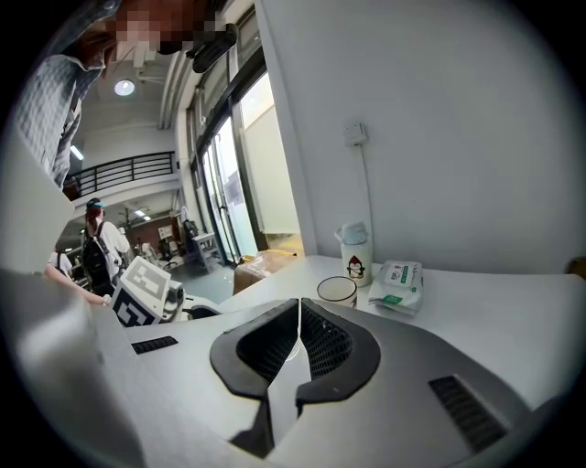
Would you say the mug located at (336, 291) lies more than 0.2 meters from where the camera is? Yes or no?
yes
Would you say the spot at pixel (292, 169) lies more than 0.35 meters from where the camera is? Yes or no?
yes
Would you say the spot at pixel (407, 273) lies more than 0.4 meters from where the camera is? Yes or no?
no
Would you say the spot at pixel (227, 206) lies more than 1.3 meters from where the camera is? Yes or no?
yes
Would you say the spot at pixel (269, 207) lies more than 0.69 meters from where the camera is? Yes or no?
yes
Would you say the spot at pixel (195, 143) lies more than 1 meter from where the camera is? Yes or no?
yes
